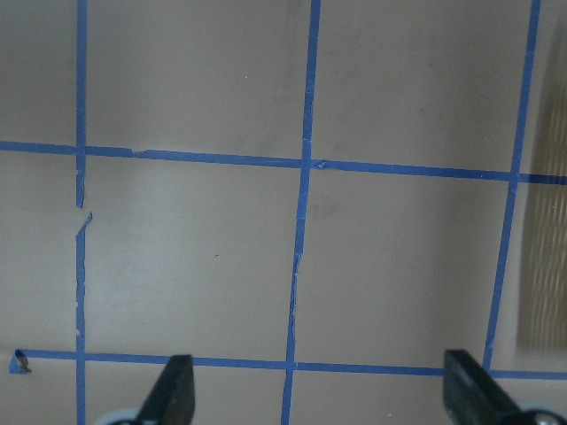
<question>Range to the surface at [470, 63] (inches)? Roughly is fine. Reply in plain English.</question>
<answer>The z-distance from the camera to the surface at [470, 63] is 18 inches.</answer>
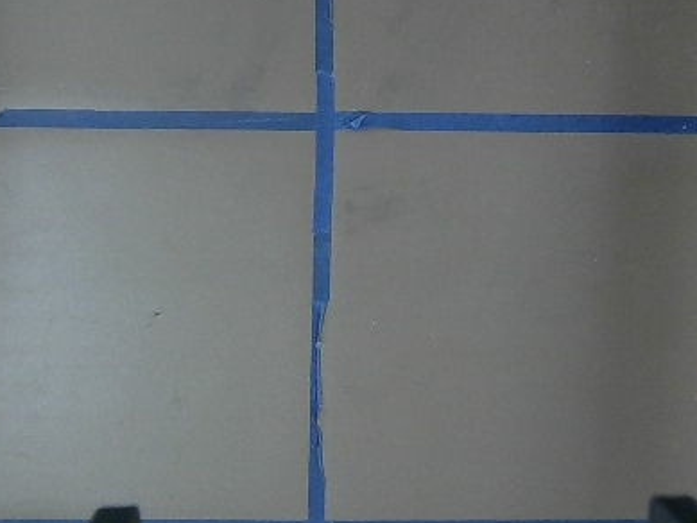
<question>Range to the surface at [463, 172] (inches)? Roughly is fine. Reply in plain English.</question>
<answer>The z-distance from the camera to the surface at [463, 172] is 18 inches.</answer>
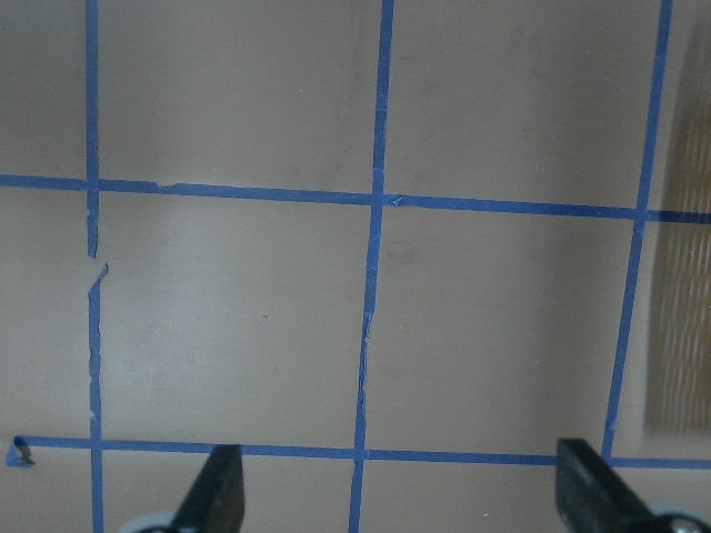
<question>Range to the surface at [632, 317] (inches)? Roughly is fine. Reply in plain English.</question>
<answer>The z-distance from the camera to the surface at [632, 317] is 19 inches.</answer>
